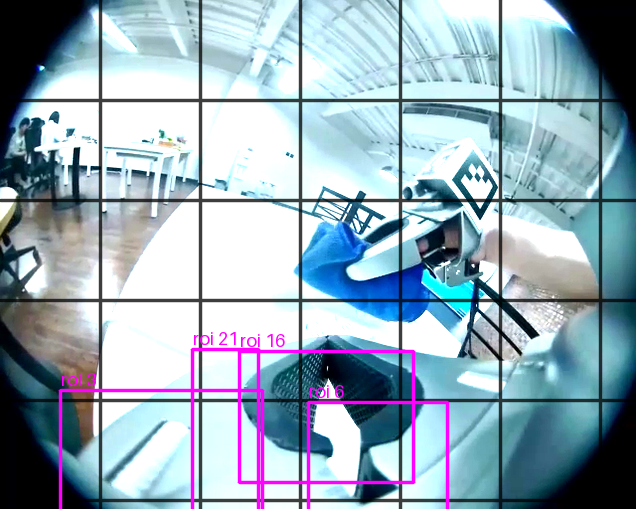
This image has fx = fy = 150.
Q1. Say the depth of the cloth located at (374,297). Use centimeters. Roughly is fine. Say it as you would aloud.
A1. sixteen centimetres

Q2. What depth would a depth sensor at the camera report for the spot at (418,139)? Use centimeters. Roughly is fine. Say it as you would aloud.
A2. two hundred twenty-one centimetres

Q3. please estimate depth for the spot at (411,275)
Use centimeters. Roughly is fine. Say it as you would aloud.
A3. fifteen centimetres

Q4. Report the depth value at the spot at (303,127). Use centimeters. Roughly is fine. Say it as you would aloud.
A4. two hundred seventy-five centimetres

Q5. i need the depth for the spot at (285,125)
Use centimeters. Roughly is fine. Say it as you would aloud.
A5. two hundred fifty-nine centimetres

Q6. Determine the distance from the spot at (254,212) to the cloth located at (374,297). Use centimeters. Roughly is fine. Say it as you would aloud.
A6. forty-two centimetres

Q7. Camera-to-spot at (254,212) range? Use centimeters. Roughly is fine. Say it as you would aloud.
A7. forty-four centimetres

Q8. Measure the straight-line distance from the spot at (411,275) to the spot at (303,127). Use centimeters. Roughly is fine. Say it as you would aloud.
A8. three hundred ninety-five centimetres

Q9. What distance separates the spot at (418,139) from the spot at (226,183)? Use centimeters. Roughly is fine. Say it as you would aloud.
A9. four hundred four centimetres

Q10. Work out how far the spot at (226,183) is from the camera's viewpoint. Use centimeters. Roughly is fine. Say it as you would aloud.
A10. two hundred seventy-two centimetres

